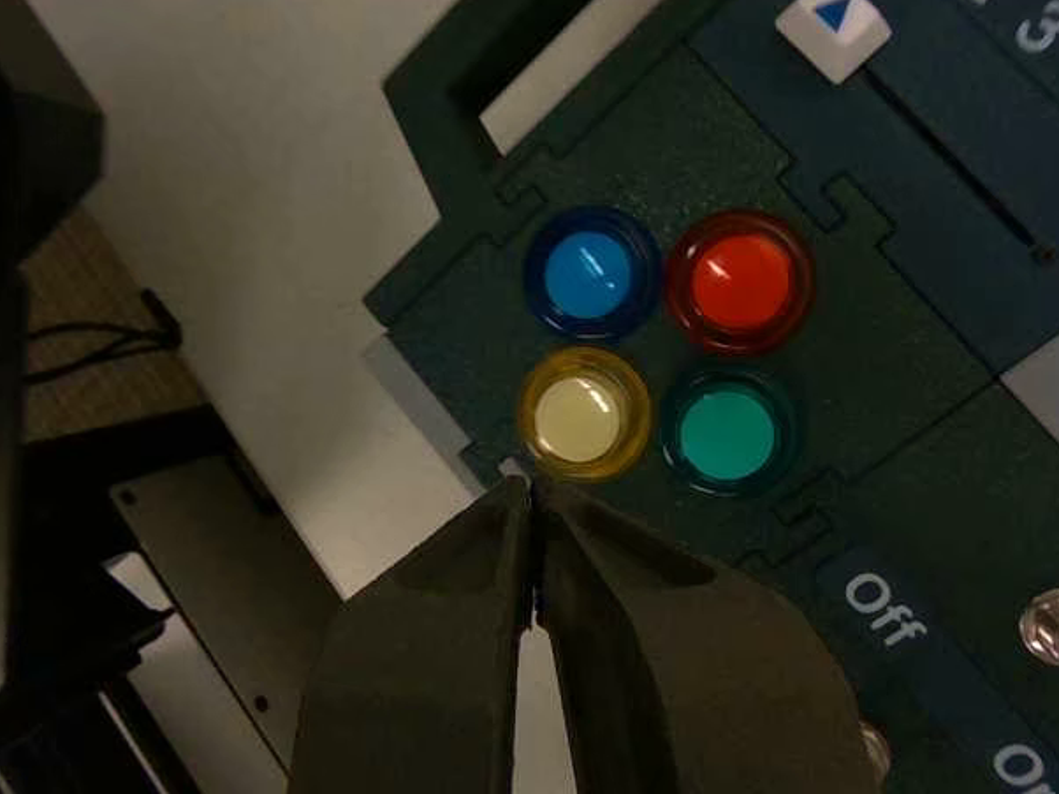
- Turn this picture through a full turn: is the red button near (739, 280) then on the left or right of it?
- Right
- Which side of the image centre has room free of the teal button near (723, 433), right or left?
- Left
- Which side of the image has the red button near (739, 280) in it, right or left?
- Right
